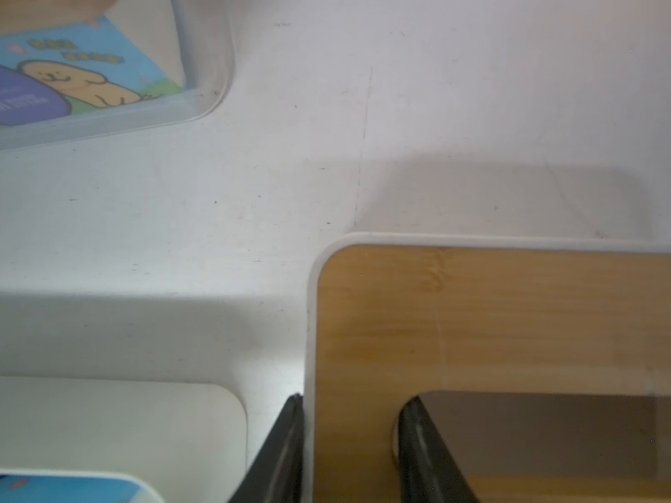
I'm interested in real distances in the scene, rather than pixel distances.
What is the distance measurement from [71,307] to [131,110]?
0.098 m

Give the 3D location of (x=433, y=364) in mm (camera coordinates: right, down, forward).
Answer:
(28, 29, 78)

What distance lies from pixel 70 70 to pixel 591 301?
197 millimetres

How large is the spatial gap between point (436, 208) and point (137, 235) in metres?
0.153

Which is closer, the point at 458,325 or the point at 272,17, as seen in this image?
the point at 458,325

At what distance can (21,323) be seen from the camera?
0.149 meters

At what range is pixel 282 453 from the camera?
7.2 centimetres

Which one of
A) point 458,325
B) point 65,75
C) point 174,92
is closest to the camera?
point 458,325

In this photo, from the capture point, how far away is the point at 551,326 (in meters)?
0.078

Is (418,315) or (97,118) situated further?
(97,118)

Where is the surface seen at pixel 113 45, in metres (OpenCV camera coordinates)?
(-0.079, -0.069, 0.103)

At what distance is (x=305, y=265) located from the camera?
0.474ft

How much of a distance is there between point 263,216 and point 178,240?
4.5 cm

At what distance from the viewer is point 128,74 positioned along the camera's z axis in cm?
12.0

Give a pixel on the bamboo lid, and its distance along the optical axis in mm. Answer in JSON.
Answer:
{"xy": [530, 321], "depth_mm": 78}

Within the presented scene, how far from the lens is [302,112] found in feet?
0.476

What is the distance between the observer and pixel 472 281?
0.259 feet

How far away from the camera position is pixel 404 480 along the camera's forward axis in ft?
0.232
